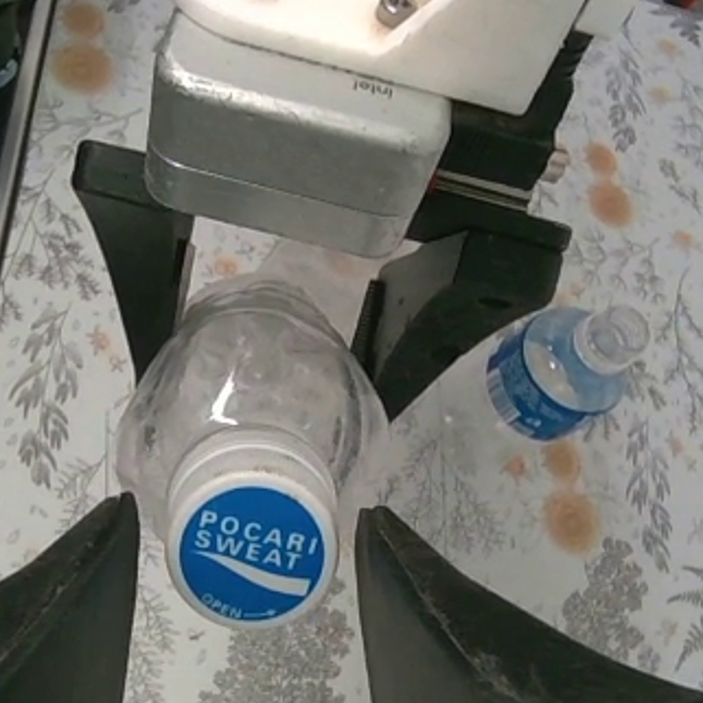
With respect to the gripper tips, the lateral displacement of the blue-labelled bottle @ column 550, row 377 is 15 cm to the right.
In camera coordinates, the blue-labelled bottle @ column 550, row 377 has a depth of 45 cm.
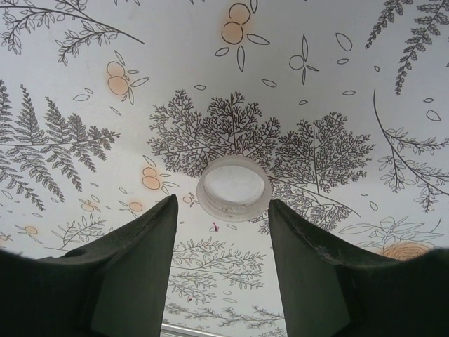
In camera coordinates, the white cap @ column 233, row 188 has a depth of 17 cm.
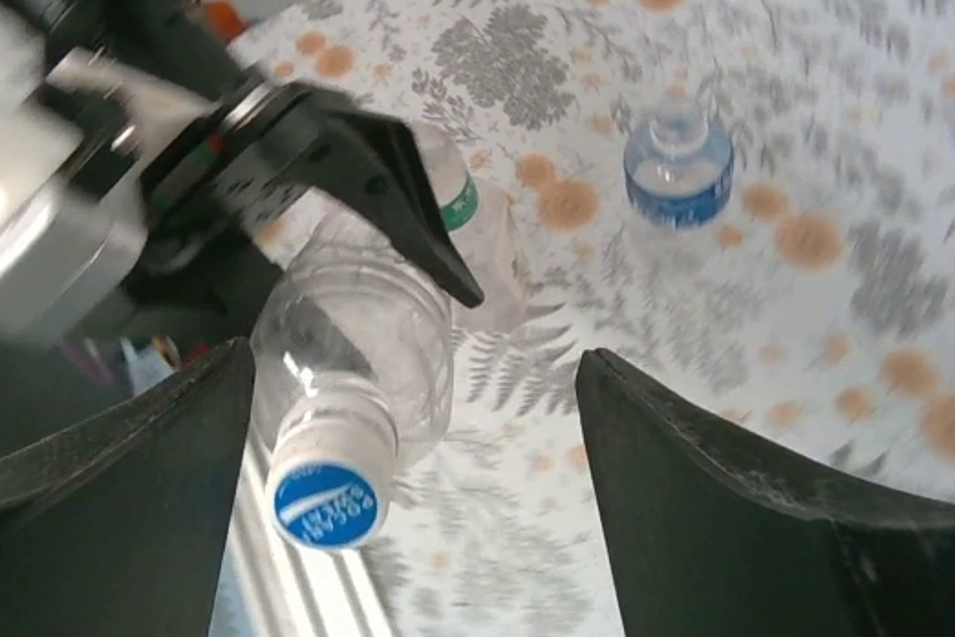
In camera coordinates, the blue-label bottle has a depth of 42 cm.
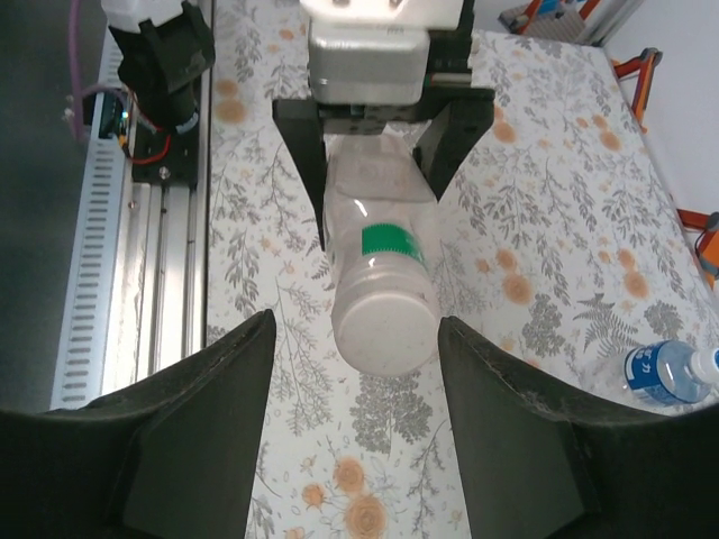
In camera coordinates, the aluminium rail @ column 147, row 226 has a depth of 49 cm.
